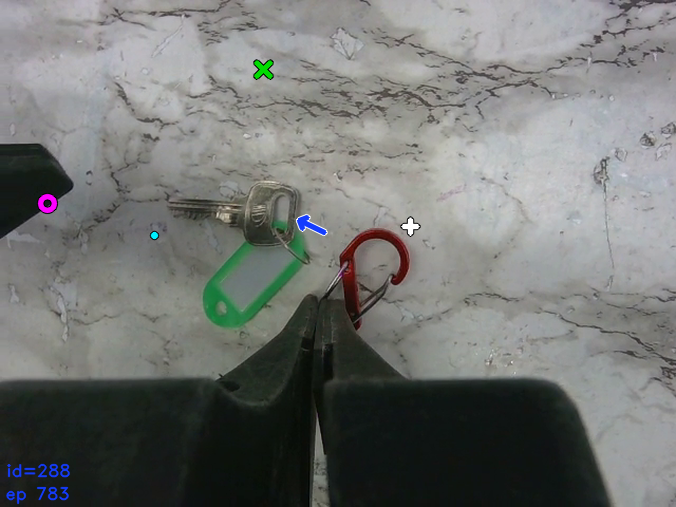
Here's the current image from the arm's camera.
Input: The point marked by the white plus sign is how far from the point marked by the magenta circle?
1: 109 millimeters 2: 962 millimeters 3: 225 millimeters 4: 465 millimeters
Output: 1: 109 millimeters
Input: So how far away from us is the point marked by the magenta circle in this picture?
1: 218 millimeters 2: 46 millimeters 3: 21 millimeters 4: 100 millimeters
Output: 4: 100 millimeters
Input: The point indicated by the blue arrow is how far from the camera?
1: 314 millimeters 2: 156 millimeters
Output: 2: 156 millimeters
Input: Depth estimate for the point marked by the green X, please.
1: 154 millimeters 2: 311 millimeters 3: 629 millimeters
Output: 1: 154 millimeters
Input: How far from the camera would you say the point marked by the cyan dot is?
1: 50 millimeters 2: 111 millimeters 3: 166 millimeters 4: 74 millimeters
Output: 3: 166 millimeters
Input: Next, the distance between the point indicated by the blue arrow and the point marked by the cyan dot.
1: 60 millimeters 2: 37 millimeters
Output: 1: 60 millimeters
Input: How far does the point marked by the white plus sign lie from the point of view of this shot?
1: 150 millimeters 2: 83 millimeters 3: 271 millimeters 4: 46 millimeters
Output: 1: 150 millimeters
